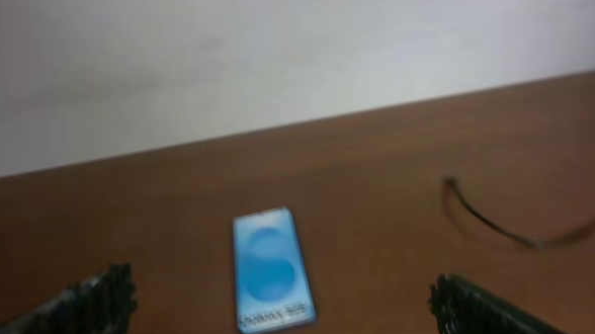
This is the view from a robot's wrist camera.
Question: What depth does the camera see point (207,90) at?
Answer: ~57.0 centimetres.

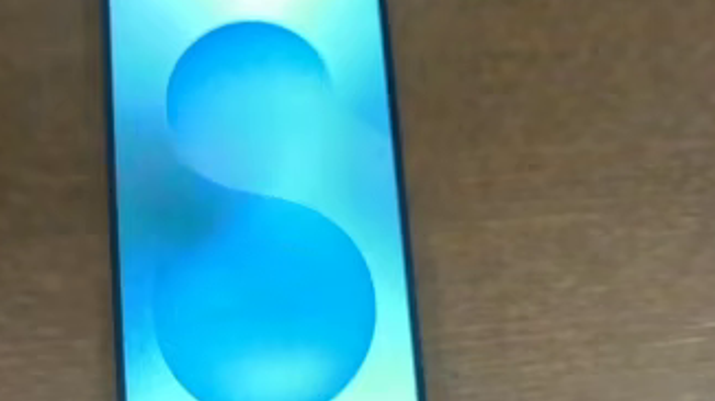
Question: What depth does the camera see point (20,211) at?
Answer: ~19.2 centimetres.

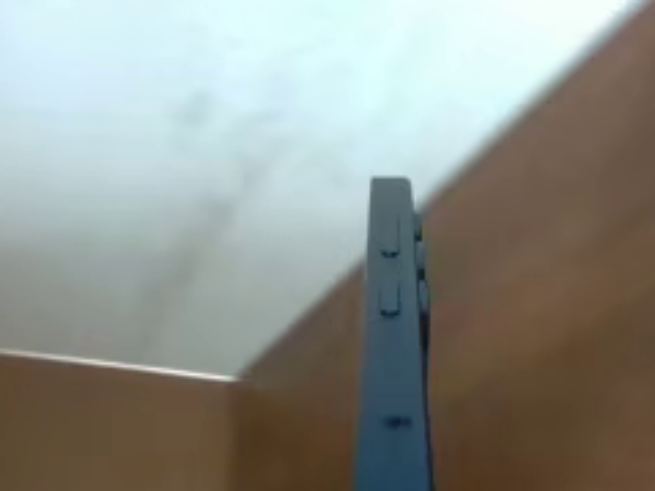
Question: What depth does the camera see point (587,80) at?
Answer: ~47.2 centimetres.

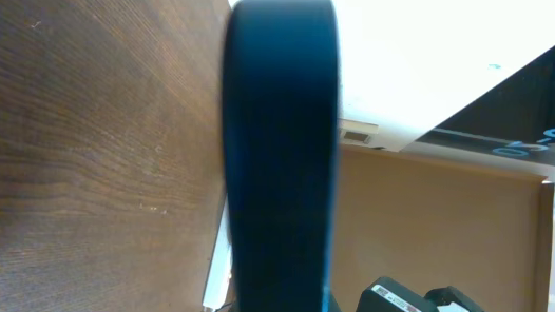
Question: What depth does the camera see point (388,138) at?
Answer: ~82.7 centimetres.

